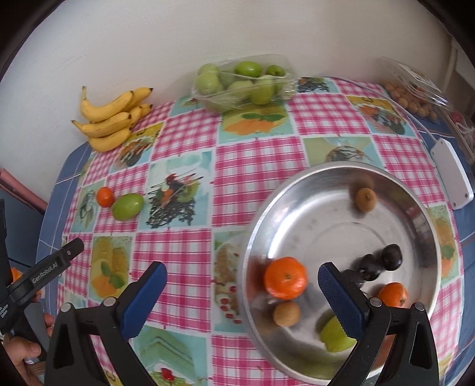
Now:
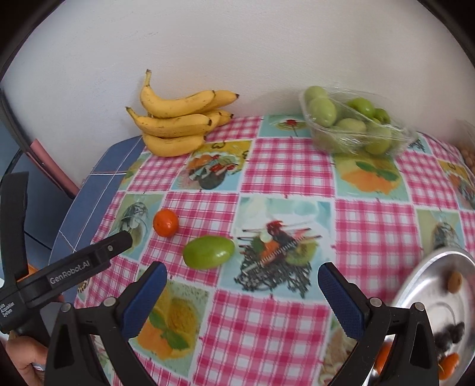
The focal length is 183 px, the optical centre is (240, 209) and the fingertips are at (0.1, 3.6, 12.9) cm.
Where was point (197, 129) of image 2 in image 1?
[122, 124]
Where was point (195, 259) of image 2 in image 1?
[119, 215]
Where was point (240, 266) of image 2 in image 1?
[150, 212]
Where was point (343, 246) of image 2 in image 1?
[220, 180]
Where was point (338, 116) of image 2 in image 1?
[225, 82]
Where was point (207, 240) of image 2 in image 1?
[124, 199]
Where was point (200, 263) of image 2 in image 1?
[121, 217]
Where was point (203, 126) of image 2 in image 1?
[126, 121]
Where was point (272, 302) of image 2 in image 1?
[169, 232]
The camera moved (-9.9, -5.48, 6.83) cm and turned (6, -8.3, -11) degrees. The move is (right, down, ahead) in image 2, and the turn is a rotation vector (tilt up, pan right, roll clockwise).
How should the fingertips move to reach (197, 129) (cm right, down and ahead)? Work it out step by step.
In image 1: (122, 124)
Lens distortion: too large to triangulate
Depth ≈ 28.6 cm
Right of the camera ≈ -7.5 cm
Down from the camera ≈ -13.7 cm
From the fingertips = (right, down, depth) - fingertips = (-7.5, -13.7, 28.6) - (0.1, 3.6, 12.9) = (-7.6, -17.3, 15.7) cm
Would the fingertips close on that exact spot? no
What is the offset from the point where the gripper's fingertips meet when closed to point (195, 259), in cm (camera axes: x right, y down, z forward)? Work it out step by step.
In image 1: (119, 215)
Lens distortion: too large to triangulate
Depth ≈ 18.2 cm
Right of the camera ≈ -4.7 cm
Down from the camera ≈ 5.2 cm
From the fingertips = (right, down, depth) - fingertips = (-4.7, 5.2, 18.2) - (0.1, 3.6, 12.9) = (-4.8, 1.6, 5.3) cm
Would the fingertips close on that exact spot? no
